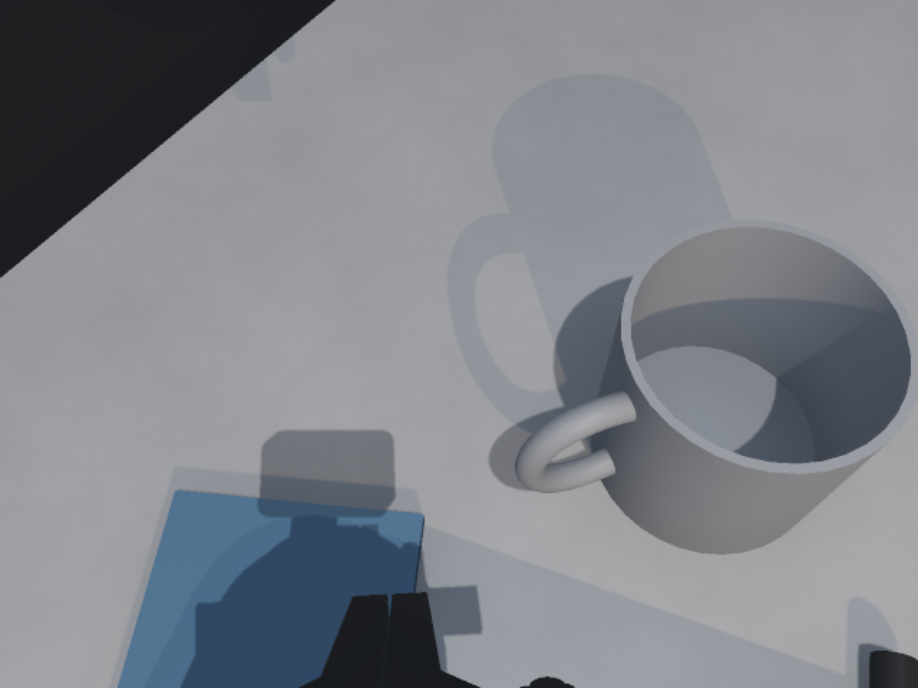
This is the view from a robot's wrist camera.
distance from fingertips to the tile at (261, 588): 17.2 centimetres
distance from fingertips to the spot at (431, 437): 19.3 centimetres
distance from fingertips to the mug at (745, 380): 23.5 centimetres
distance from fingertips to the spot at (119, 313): 27.2 centimetres
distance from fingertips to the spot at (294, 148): 31.5 centimetres
